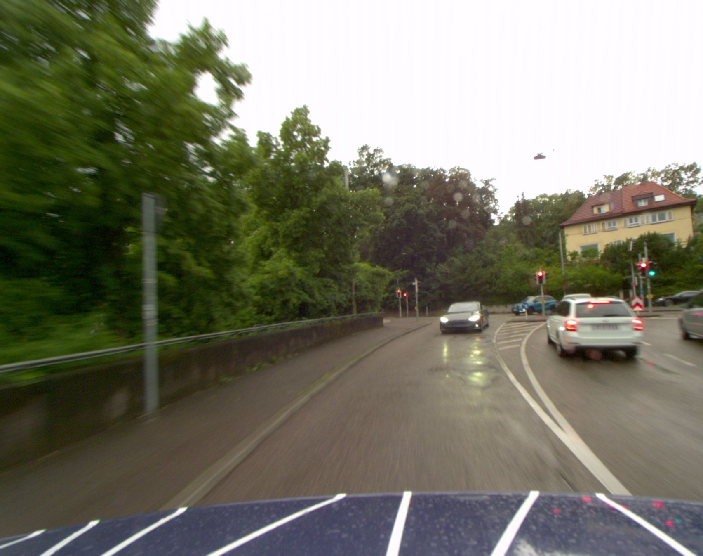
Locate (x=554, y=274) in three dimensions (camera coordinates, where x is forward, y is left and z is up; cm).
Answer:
(4195, -2443, 47)

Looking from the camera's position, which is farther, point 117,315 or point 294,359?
point 294,359

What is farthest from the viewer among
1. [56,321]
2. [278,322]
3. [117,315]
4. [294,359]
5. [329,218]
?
[329,218]

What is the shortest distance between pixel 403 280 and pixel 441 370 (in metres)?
42.0

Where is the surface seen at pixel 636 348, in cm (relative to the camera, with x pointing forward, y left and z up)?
(686, -589, -143)

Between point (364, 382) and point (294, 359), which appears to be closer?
point (364, 382)

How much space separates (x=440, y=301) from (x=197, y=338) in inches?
1661

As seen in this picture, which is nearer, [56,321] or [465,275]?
[56,321]

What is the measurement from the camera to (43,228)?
7.86 meters

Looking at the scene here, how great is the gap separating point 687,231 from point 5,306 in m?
58.3

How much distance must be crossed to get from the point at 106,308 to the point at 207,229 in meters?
2.64

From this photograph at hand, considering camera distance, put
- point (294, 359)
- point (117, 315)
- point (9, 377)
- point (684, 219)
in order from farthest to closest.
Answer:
1. point (684, 219)
2. point (294, 359)
3. point (117, 315)
4. point (9, 377)

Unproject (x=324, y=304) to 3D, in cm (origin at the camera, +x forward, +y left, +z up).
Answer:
(1623, 103, -115)

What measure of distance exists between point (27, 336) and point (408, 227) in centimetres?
4908

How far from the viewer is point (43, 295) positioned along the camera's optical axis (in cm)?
703

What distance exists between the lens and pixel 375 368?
9.49m

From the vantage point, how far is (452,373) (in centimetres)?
835

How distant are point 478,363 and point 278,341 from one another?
5465 mm

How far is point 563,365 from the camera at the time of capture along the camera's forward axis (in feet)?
24.9

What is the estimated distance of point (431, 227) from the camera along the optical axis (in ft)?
166

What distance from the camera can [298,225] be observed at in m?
15.7

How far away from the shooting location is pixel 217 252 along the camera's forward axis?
31.5 ft

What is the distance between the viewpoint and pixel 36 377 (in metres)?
4.49
